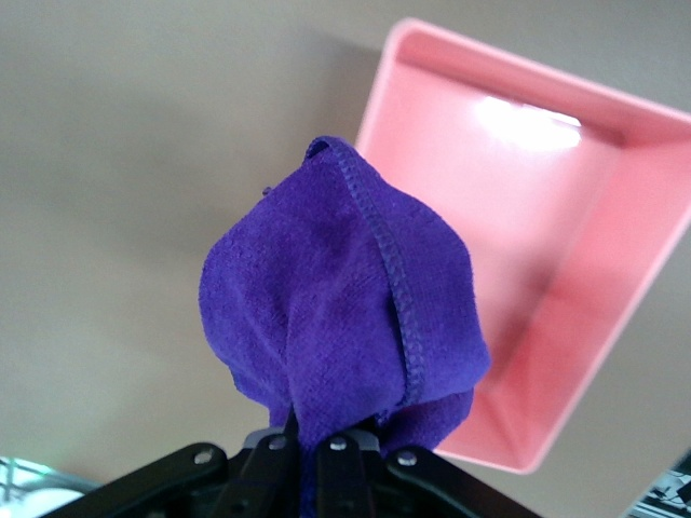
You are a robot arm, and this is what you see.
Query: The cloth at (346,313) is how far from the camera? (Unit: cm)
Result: Approximately 12.8 centimeters.
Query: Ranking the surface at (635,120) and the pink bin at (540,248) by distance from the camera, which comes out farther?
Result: My answer is the pink bin at (540,248).
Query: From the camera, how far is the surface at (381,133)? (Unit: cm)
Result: The surface at (381,133) sits about 37.2 centimeters away.
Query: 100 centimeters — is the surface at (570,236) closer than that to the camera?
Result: yes
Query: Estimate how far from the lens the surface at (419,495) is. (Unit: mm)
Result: I'd say 100 millimeters.
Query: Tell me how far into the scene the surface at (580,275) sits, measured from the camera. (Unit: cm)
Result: I'd say 38.9 centimeters.
